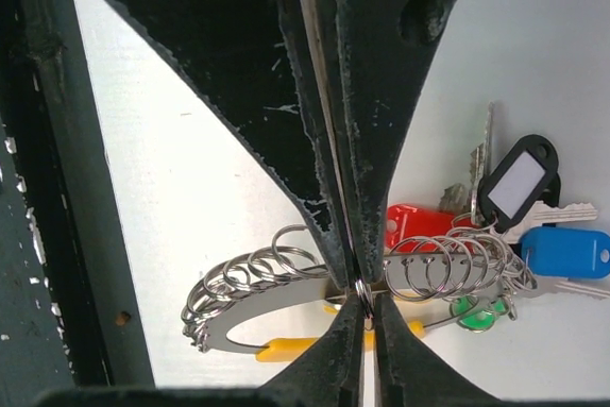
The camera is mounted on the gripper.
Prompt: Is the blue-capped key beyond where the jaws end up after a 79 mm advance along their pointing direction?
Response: nope

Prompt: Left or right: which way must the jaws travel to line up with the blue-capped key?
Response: I'd say right.

